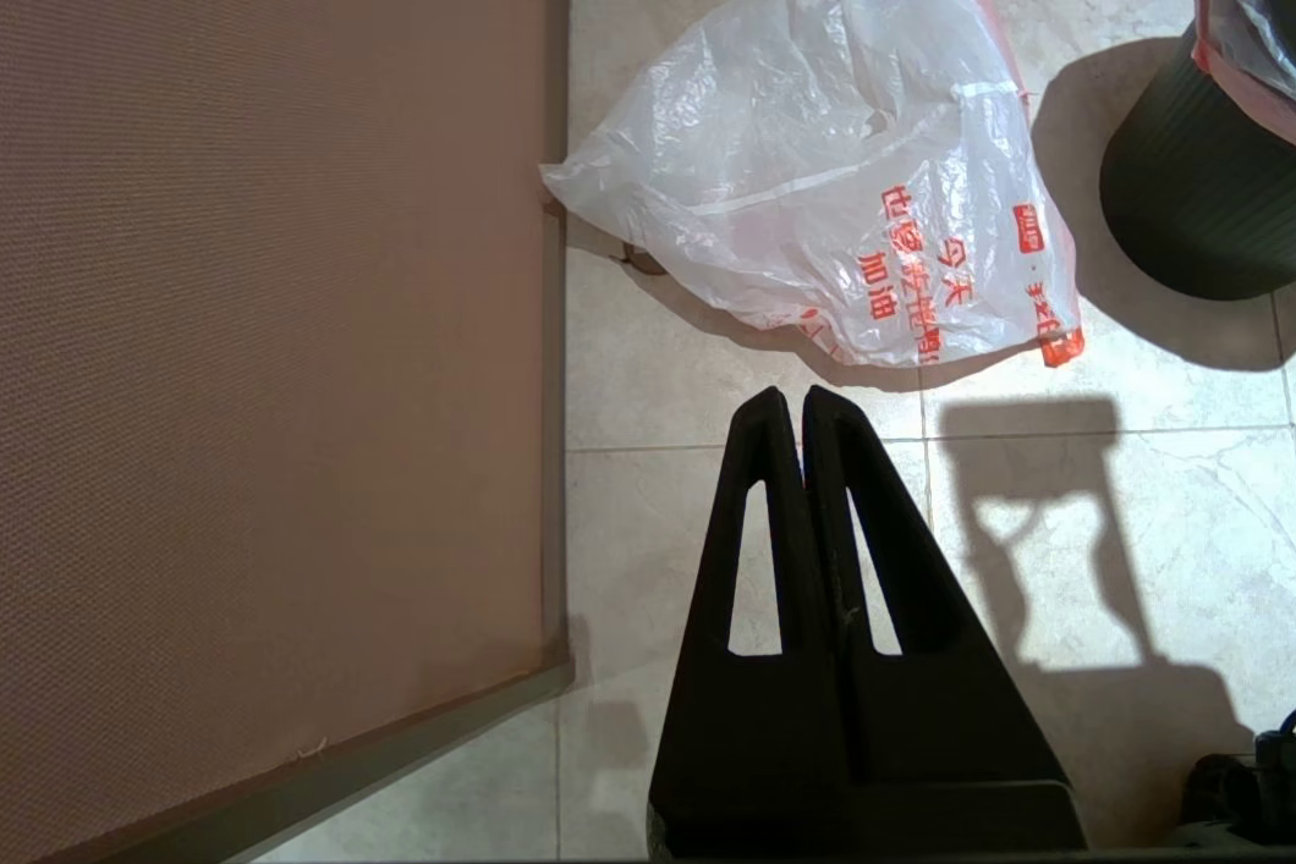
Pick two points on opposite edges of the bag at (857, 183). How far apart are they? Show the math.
Real size ≈ 37.9 cm
Opposite edges: (545, 183), (1042, 183)
Apparent size = 1042 − 545 = 497 px
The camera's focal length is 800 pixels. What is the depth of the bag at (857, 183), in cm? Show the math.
Distance from the camera = focal length × real size / apparent size = 800 × 37.9 / 497 = 61.0 cm
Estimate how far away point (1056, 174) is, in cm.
71.3
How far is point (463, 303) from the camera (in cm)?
49.0
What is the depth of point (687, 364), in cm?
68.9
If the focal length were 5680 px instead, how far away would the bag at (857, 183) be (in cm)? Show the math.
Distance from the camera = focal length × real size / apparent size = 5680 × 37.9 / 497 = 433.1 cm
